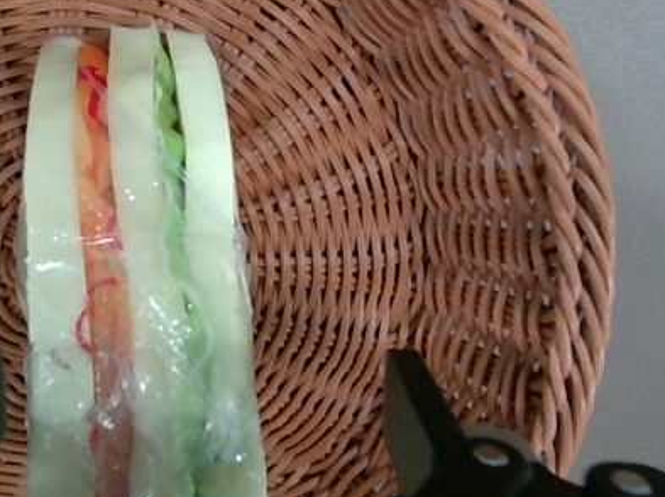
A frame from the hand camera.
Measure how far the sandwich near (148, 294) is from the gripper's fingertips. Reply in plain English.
Straight-line range from the fingertips to the sandwich near (148, 294): 2.9 cm.
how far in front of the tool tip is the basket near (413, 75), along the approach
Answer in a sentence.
The approach depth from the fingertips to the basket near (413, 75) is about 3.8 cm.
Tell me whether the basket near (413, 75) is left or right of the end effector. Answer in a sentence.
Aligning the TCP with the basket near (413, 75) requires a shift to the right.
